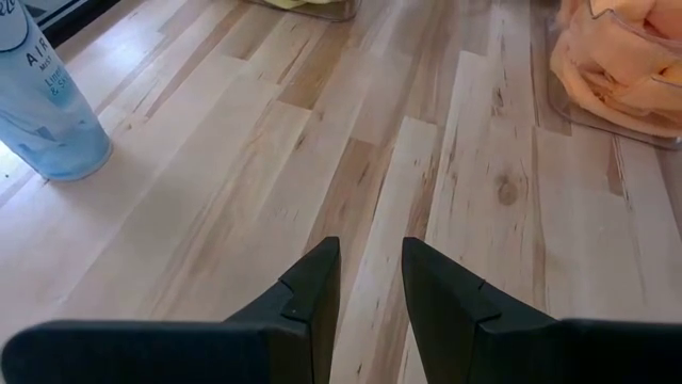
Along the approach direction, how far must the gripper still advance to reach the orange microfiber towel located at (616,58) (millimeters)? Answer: 262
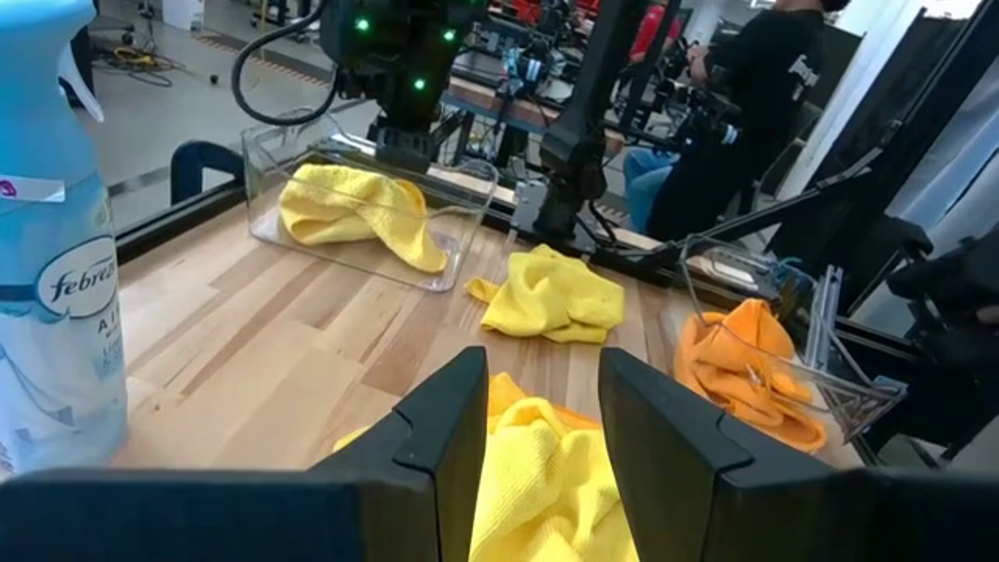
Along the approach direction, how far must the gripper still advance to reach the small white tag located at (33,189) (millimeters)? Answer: 101
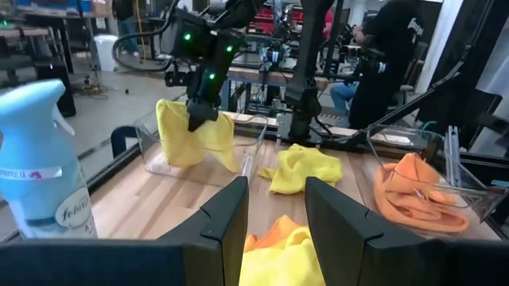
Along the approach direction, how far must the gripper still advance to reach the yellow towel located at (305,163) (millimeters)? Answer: 397
